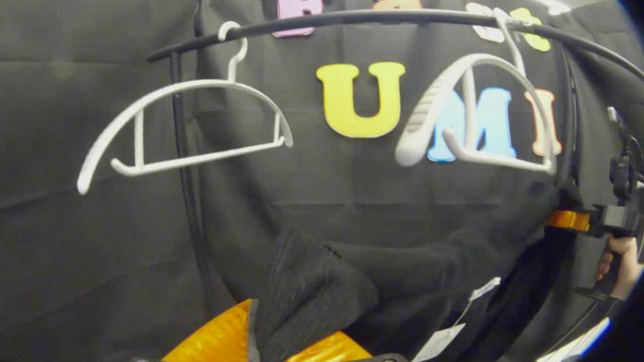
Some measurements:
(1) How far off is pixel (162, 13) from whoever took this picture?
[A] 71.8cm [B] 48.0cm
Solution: [A]
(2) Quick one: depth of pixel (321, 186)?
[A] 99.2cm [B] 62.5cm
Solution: [A]
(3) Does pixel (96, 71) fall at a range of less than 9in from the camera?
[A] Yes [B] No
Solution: [B]
